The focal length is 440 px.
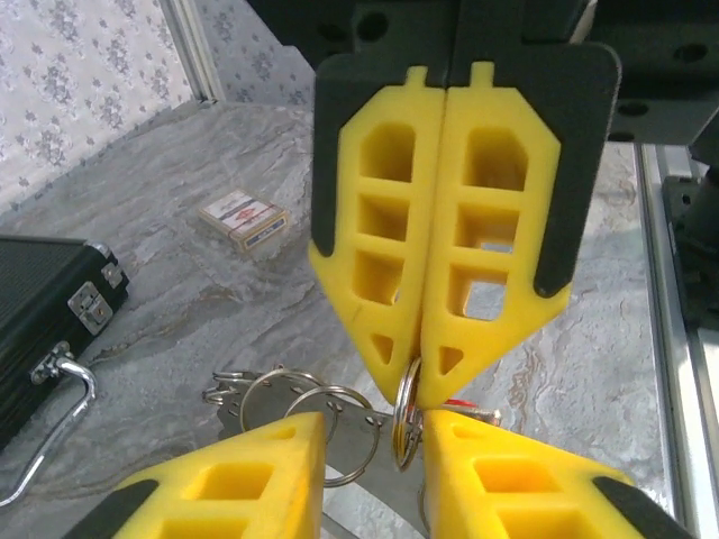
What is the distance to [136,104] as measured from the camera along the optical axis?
0.72 metres

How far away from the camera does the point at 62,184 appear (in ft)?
1.95

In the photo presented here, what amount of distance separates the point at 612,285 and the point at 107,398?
1.336 feet

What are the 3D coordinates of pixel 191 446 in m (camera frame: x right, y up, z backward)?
(-0.117, -0.119, -0.295)

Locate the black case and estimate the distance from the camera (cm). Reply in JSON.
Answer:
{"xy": [39, 286], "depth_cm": 33.3}

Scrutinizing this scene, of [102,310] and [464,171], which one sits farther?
[102,310]

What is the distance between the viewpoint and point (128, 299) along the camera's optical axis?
0.41 m

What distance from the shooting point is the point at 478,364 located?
0.277ft

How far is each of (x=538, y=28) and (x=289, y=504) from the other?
81 millimetres

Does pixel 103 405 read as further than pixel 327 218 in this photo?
Yes

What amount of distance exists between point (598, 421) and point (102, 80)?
0.77m

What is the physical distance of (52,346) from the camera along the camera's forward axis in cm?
32.7

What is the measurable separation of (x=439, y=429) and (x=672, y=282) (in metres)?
0.36

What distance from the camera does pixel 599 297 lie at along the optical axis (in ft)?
1.15

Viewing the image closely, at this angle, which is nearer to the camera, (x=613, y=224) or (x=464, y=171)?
(x=464, y=171)

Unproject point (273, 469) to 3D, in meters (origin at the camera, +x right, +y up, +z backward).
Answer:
(-0.014, -0.031, -0.068)

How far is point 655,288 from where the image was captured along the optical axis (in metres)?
0.35

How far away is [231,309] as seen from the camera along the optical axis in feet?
1.26
